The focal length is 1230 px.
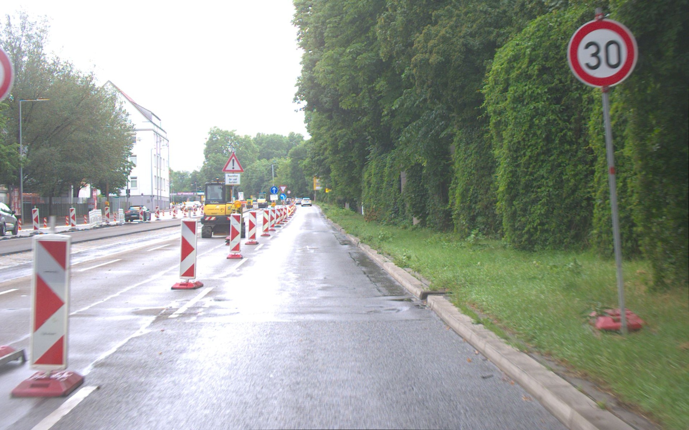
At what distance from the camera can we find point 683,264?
16199mm

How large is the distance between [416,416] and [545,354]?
2.57 metres

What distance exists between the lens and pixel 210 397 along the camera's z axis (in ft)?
32.0

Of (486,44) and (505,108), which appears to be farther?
(486,44)

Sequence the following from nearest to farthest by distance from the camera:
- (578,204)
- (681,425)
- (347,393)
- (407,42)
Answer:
(681,425) < (347,393) < (578,204) < (407,42)

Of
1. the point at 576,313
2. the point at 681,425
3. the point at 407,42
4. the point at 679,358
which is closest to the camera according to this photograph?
the point at 681,425

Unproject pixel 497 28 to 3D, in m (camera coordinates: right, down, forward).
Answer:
(4.02, -4.71, 31.89)

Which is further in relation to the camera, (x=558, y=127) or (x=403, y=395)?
(x=558, y=127)

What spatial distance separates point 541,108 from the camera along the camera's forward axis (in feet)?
86.2

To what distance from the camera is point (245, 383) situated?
10.6 m

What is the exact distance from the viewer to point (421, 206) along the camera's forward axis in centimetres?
5435

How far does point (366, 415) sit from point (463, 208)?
29542 mm

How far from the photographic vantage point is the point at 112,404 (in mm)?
9441

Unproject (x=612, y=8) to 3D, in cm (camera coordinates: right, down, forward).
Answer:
(554, -414, 2525)

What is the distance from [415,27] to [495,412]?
1124 inches

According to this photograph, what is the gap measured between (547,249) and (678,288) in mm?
11587

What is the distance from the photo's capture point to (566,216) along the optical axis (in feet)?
85.5

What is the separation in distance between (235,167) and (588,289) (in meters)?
31.1

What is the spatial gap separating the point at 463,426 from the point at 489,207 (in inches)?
994

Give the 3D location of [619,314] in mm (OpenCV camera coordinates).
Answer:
(3065, 1139, 13579)

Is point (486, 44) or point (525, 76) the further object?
point (486, 44)

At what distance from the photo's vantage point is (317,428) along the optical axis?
27.4 ft

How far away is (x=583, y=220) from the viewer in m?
25.8
